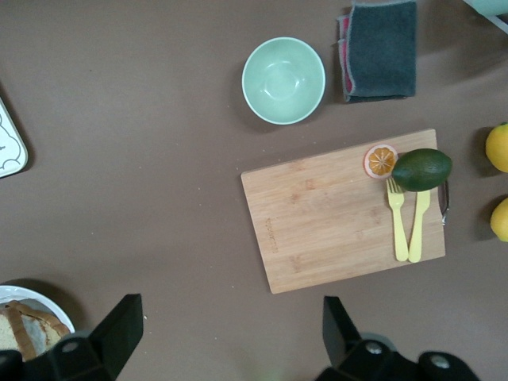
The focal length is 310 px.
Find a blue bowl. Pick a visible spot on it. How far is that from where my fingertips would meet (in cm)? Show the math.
Where the fingertips would meet: pixel (235, 303), depth ~ 16.4 cm
Blue bowl: pixel (282, 77), depth ~ 48.0 cm
Forward = object depth - fingertip depth = 48.0 - 16.4 = 31.6 cm
Right of the fingertips ~ 5.3 cm
Down from the fingertips ~ -23.9 cm
Straight-line distance = sqrt(forward**2 + right**2 + down**2) = sqrt(31.6**2 + 5.3**2 + (-23.9)**2) = 40.0 cm
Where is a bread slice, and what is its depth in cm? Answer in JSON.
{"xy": [36, 329], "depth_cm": 57.3}
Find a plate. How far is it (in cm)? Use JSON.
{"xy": [13, 295], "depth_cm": 57.3}
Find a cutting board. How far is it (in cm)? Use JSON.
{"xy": [321, 214], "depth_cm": 53.8}
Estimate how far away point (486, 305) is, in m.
0.602
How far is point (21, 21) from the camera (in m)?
0.470
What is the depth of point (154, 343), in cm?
62.7
